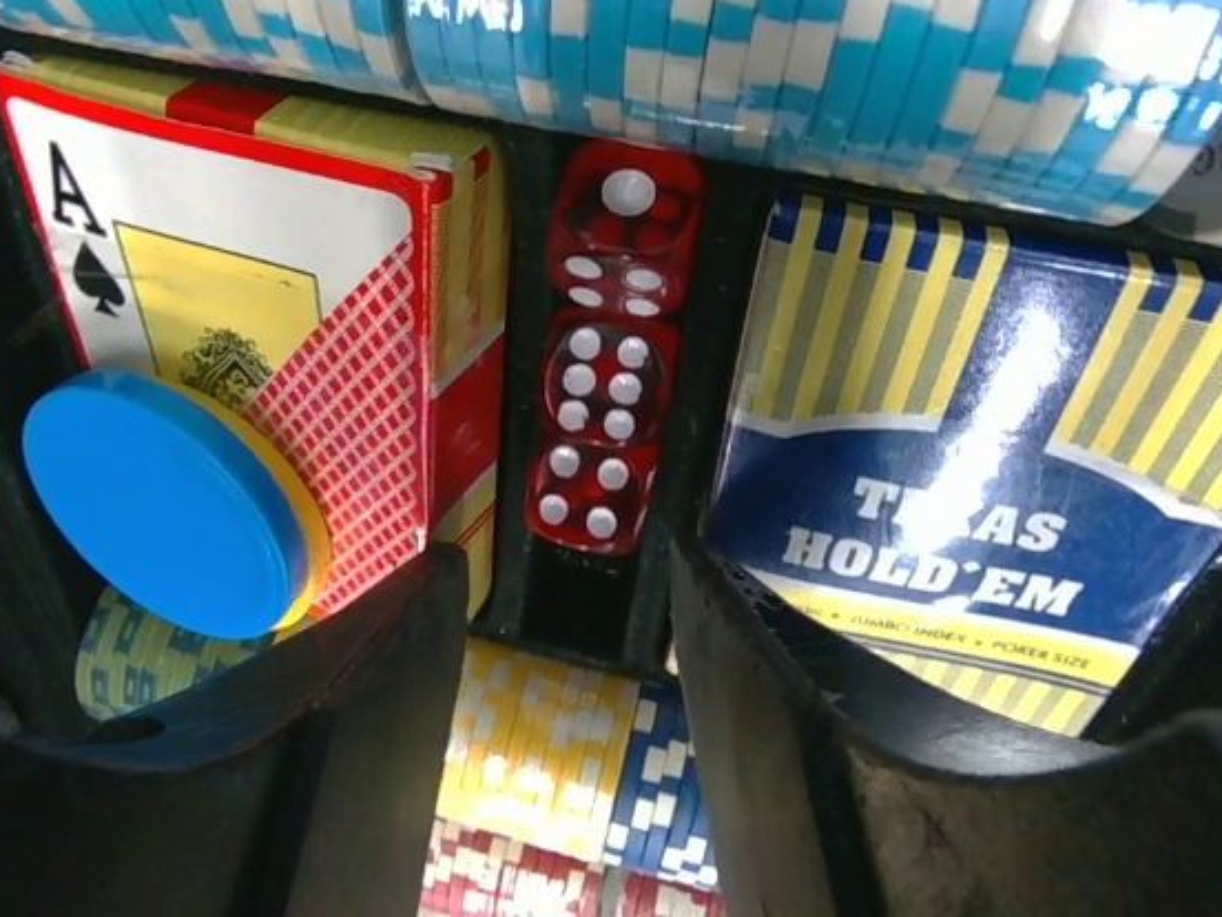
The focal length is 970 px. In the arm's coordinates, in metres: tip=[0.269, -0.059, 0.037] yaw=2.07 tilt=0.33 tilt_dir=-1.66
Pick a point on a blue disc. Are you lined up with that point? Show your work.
Blue disc: pixel (160, 495)
Going straight down, the gripper lands at: (564, 558)
Offset right in the image ≈ -0.058 m
Offset up in the image ≈ 0.012 m
Image right, in the arm's axes = (cos(yaw), sin(yaw)) = (cos(2.07), sin(2.07)) = (-0.479, 0.878)
Image up, in the arm's axes = (-sin(yaw), cos(yaw)) = (-0.878, -0.479)
Move = offset right × image right + offset up × image up = -0.058 × (-0.479, 0.878) + 0.012 × (-0.878, -0.479) = (0.017, -0.057) m
Target = tip + move = (0.269, -0.059) + (0.017, -0.057) = (0.286, -0.116) m
Length of the move = √(0.017² + (-0.057)²) = 0.059 m
Lined up (within 0.02 m)? 0.059 ≥ 0.02, so no
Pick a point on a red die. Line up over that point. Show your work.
Red die: pixel (629, 196)
Going straight down, the gripper lands at: (564, 558)
Offset right in the image ≈ 0.008 m
Offset up in the image ≈ 0.061 m
Image right, in the arm's axes = (cos(yaw), sin(yaw)) = (cos(2.07), sin(2.07)) = (-0.479, 0.878)
Image up, in the arm's axes = (-sin(yaw), cos(yaw)) = (-0.878, -0.479)
Move = offset right × image right + offset up × image up = 0.008 × (-0.479, 0.878) + 0.061 × (-0.878, -0.479) = (-0.057, -0.022) m
Target = tip + move = (0.269, -0.059) + (-0.057, -0.022) = (0.212, -0.081) m
Length of the move = √((-0.057)² + (-0.022)²) = 0.061 m
Lined up already (within 0.02 m)? 0.061 ≥ 0.02, so no
